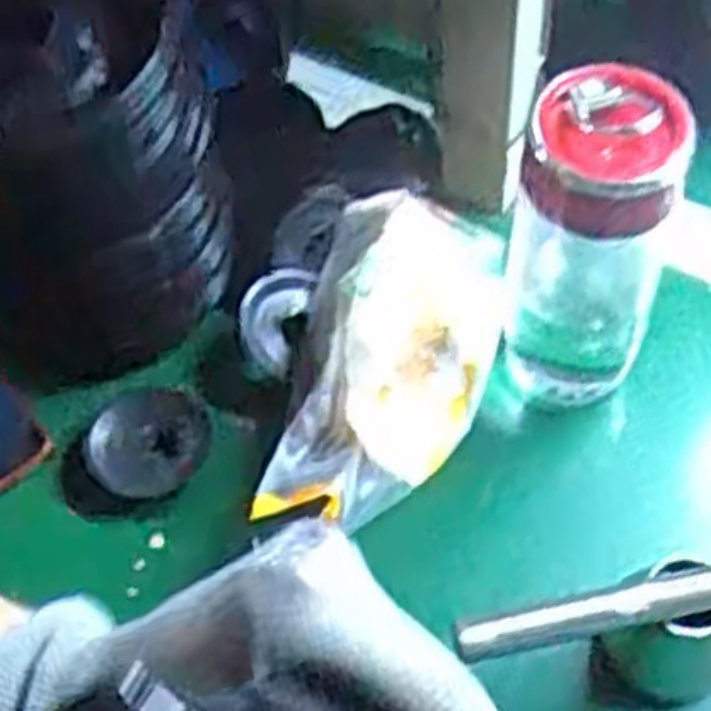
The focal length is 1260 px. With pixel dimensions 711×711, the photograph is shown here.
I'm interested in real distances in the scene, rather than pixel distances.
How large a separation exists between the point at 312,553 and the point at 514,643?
0.228 meters

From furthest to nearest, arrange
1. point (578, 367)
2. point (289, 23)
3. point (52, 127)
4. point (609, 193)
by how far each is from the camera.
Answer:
point (289, 23) > point (578, 367) > point (52, 127) > point (609, 193)

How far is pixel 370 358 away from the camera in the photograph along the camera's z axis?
589mm

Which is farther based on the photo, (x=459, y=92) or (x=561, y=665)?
(x=459, y=92)

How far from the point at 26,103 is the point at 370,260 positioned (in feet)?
0.565

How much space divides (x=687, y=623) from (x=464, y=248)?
0.233 metres

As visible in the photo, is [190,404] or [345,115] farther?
[345,115]

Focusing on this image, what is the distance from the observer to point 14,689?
0.315m

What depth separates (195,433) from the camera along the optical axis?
0.629m

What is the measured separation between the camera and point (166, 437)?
63.0cm

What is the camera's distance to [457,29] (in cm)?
71.1

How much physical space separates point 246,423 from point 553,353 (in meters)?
0.158

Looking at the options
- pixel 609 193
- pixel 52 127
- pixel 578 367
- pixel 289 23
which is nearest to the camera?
pixel 609 193

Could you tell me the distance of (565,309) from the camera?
598 millimetres

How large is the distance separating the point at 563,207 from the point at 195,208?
7.56 inches

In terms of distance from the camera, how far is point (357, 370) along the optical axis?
1.926 feet

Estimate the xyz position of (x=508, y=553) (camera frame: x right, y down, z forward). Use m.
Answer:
(0.082, 0.106, 0.666)

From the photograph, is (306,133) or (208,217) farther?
(306,133)

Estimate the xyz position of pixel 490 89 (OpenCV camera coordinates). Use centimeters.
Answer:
(8.0, -15.7, 75.6)

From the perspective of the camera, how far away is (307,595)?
28.3 centimetres

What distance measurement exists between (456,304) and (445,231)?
44mm

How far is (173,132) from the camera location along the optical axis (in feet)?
1.869

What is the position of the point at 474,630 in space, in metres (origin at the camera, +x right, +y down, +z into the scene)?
(0.048, 0.110, 0.498)
